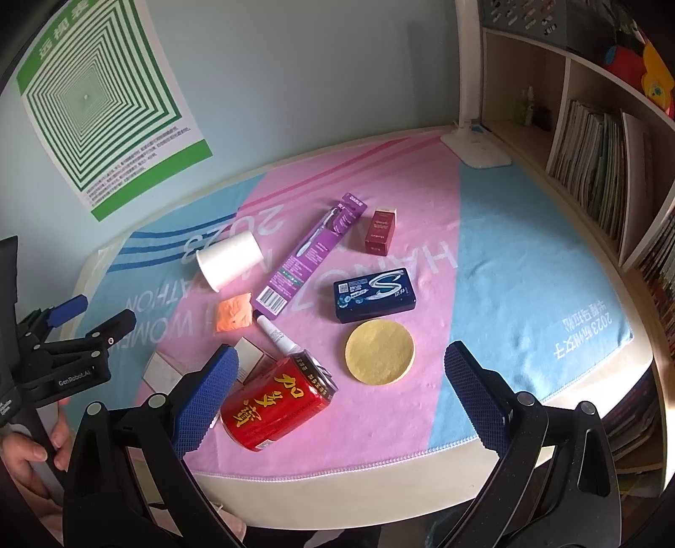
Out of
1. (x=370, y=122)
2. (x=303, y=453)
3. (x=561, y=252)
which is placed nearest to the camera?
(x=303, y=453)

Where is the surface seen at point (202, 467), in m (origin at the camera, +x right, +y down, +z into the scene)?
(-0.172, 0.239, 0.219)

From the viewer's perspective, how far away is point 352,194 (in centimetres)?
43.4

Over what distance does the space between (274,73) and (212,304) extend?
472 mm

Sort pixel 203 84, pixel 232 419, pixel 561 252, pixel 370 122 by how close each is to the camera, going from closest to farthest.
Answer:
pixel 232 419, pixel 561 252, pixel 203 84, pixel 370 122

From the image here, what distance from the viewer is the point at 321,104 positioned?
19.12 inches

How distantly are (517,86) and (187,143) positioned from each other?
87.1 centimetres

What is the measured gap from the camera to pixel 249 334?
31.8 cm

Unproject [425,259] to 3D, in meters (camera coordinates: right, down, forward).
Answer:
(0.111, -0.020, 0.330)

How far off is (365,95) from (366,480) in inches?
26.50

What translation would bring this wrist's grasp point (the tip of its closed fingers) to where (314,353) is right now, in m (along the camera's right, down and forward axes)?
(-0.032, 0.053, 0.159)

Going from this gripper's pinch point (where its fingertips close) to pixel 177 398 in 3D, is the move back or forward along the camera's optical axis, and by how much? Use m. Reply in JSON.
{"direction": "back", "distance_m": 0.061}

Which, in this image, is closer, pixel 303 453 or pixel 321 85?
pixel 303 453

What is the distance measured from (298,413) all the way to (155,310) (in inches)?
13.80

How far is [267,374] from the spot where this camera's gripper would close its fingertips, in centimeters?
13.2

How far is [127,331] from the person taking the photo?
0.495 ft

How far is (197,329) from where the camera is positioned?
33.8 centimetres

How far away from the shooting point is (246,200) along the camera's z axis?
1.627 feet

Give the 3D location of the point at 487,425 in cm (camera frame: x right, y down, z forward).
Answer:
(4.8, 5.0, 6.5)

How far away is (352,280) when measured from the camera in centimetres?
31.0

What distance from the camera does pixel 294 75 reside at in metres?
0.42

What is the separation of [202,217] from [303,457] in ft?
1.65

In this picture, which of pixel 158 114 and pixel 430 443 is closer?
pixel 430 443

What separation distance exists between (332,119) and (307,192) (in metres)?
0.22

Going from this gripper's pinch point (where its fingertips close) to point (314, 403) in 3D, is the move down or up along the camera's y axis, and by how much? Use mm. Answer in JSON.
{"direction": "down", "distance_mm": 77}

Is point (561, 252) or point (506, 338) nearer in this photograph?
point (506, 338)

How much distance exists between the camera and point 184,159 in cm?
51.1
